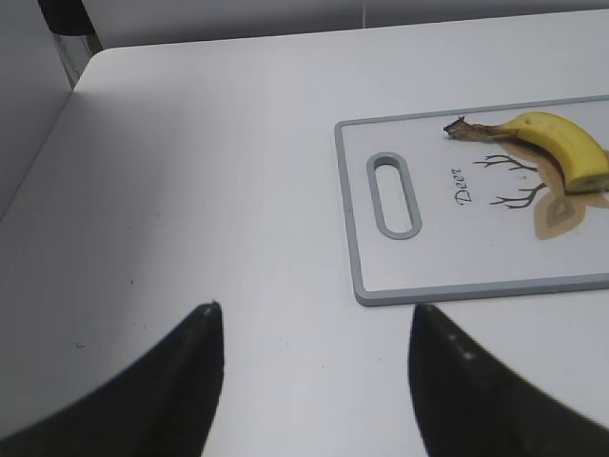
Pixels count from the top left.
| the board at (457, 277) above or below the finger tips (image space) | above |
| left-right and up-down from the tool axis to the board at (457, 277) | 11.9 cm to the right and 11.0 cm down |
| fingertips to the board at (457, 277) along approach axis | 23.9 cm |
